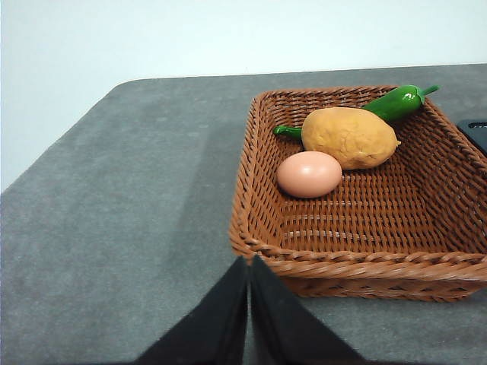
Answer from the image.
The width across the egg works out to 0.06 meters.
Looking at the wicker basket and the green pepper, the one further back is the green pepper.
The distance of the wicker basket near (366, 261) from the potato near (349, 137) is about 0.16 meters.
